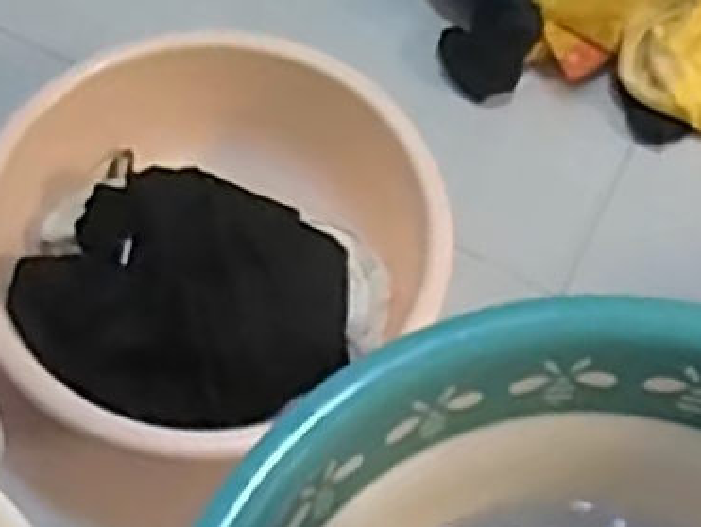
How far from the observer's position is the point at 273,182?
918mm

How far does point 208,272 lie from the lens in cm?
79.0

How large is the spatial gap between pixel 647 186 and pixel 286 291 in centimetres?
34.0

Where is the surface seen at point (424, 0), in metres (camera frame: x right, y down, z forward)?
(0.065, -0.233, 1.050)

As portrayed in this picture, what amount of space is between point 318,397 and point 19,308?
1.288ft

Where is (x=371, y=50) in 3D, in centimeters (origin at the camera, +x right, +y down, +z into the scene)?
(1.8, -18.8, 104.6)

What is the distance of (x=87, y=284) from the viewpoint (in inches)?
31.94

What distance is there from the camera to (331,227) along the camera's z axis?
33.18 inches

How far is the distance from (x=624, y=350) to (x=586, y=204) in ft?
1.642

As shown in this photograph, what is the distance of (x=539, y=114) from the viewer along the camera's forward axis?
40.15 inches

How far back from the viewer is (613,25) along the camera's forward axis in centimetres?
98.9

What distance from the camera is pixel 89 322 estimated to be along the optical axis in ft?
2.627

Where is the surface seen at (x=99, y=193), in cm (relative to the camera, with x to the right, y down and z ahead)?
(-17.9, -5.0, 84.4)

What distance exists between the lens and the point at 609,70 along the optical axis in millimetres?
1016

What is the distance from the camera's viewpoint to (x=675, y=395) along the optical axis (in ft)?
1.683

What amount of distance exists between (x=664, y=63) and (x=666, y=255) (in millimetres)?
158
